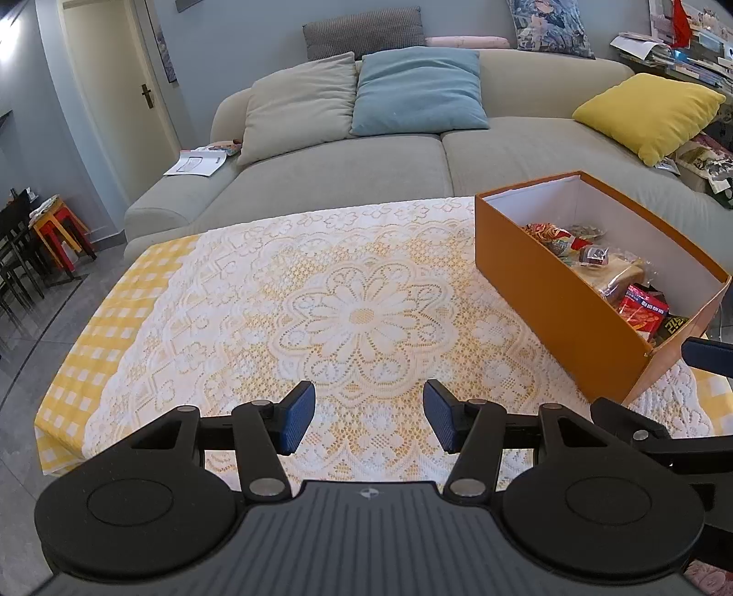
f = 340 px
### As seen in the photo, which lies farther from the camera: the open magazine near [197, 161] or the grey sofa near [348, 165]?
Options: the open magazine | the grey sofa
the open magazine

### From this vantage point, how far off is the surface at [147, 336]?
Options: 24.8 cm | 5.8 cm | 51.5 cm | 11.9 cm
51.5 cm

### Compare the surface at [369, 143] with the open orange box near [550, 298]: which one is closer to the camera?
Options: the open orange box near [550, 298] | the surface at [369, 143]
the open orange box near [550, 298]

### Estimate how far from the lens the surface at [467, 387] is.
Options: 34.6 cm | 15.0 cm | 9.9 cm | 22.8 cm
34.6 cm

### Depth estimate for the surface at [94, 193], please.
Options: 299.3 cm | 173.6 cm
173.6 cm

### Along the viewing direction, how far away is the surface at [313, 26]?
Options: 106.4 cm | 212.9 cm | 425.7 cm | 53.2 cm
106.4 cm

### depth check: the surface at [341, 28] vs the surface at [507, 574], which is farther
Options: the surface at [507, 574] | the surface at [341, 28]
the surface at [341, 28]

